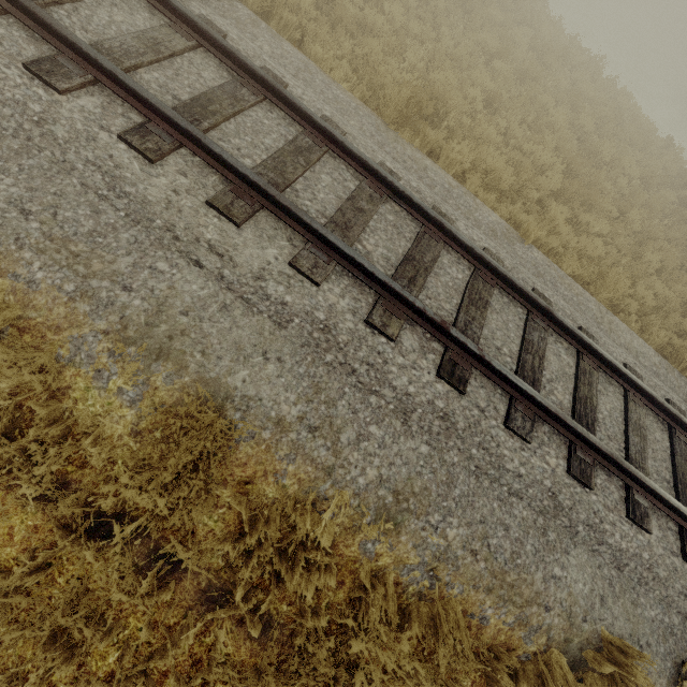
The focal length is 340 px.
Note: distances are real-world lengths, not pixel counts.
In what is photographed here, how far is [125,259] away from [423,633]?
13.8 ft

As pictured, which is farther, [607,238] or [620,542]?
[607,238]

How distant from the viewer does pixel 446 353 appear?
154 inches

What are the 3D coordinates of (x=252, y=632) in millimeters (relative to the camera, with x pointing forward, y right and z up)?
(2492, -658, -2099)

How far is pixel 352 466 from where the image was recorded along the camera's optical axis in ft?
10.3

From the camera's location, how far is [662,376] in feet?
20.5

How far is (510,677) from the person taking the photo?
3363 millimetres

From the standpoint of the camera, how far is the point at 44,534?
2.53 m

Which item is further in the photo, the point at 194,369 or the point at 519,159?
the point at 519,159

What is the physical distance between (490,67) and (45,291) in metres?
12.3

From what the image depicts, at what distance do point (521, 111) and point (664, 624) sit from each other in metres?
10.6

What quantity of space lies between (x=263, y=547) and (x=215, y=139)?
4106 millimetres

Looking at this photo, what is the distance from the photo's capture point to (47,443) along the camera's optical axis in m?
2.58

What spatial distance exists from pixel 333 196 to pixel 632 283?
26.5 ft

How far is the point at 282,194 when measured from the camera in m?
3.58

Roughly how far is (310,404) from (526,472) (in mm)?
2566

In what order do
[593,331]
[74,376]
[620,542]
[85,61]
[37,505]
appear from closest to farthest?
1. [37,505]
2. [74,376]
3. [85,61]
4. [620,542]
5. [593,331]

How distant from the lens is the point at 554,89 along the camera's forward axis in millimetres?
11234

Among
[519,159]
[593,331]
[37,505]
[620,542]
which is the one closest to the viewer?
[37,505]

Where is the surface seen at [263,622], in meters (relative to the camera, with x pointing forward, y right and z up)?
(2.87, -0.67, -2.33)

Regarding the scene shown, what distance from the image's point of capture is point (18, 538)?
97.1 inches

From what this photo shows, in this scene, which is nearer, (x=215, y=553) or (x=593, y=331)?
(x=215, y=553)

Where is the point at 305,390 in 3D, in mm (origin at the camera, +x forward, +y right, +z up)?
(3240, -359, -440)
